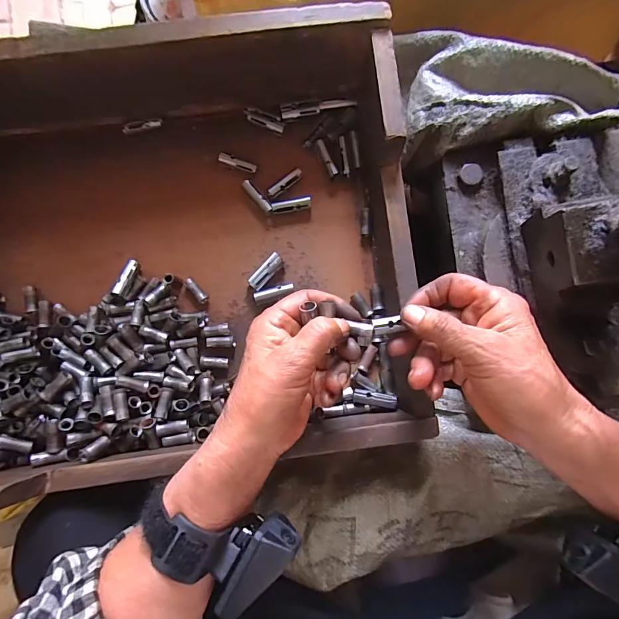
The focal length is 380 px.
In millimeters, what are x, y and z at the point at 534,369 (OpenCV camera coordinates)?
(132, 35, 223)

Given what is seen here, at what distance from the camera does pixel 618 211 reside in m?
0.236

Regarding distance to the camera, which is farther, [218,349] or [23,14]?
[23,14]

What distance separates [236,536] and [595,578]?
223 mm

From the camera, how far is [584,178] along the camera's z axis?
30.5 centimetres

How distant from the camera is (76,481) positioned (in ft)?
0.943

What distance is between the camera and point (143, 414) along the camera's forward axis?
317 millimetres

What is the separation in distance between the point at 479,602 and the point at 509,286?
0.343 m

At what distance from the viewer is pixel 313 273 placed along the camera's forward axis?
0.359m

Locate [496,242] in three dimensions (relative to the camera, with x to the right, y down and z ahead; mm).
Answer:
(155, -55, 317)

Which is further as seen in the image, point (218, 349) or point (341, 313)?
point (218, 349)

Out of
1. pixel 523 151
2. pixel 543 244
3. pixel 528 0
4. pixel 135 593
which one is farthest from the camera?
pixel 528 0

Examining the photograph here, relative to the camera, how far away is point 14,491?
0.271m

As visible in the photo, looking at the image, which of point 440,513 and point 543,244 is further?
point 440,513

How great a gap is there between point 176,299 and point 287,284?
105mm

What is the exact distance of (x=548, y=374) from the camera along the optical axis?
222 mm

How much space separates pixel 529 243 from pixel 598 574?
222 millimetres

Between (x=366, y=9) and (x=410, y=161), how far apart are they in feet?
0.409

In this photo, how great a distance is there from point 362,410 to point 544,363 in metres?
0.157

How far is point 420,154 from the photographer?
13.71 inches

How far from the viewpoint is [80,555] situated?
26.6 centimetres

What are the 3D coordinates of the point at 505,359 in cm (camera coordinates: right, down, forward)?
(11.6, 3.0, 22.7)

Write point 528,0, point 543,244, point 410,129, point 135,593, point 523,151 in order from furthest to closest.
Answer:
point 528,0 > point 410,129 > point 523,151 > point 543,244 > point 135,593
